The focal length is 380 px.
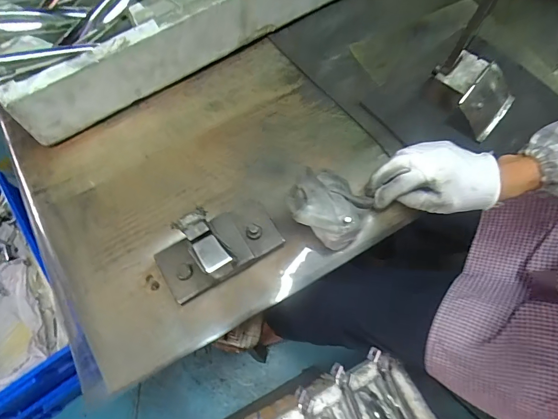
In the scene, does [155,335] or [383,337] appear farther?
[383,337]

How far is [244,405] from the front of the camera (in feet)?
3.589

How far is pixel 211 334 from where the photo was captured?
0.391 meters

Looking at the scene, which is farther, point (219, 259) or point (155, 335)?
point (155, 335)

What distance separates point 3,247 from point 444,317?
975 millimetres

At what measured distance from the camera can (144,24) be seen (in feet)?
1.446

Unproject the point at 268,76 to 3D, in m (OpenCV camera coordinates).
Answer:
(-0.016, -0.192, 0.543)

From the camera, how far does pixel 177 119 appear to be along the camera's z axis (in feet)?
1.642

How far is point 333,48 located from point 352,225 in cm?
30.6

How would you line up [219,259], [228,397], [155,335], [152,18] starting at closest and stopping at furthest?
[219,259], [155,335], [152,18], [228,397]

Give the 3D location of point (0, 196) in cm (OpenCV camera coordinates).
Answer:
(-71.7, -3.2, 93.1)

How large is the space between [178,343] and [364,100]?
1.237ft

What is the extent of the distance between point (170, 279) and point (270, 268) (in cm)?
10.9

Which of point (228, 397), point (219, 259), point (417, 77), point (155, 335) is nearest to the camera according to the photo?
point (219, 259)

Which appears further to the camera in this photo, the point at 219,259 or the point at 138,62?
the point at 138,62

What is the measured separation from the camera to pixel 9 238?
892 millimetres

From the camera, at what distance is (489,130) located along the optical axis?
0.482 meters

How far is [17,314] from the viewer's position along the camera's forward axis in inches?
32.09

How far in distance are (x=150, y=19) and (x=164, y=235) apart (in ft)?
0.838

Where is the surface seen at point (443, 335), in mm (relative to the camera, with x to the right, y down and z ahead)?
(216, 166, 509)

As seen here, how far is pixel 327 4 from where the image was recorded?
583 mm

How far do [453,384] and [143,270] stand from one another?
0.444 metres

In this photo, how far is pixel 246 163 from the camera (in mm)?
469
